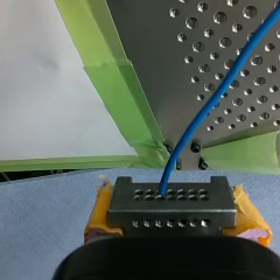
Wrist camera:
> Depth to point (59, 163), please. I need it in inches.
Depth: 17.9 inches.
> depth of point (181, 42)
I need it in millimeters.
The camera is 268 millimeters from point (181, 42).
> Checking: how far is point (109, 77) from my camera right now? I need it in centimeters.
Estimated at 31.4 centimeters.
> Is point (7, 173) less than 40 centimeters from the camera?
no
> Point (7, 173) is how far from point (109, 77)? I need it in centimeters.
I get 26.5 centimeters.
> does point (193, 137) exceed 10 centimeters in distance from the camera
yes
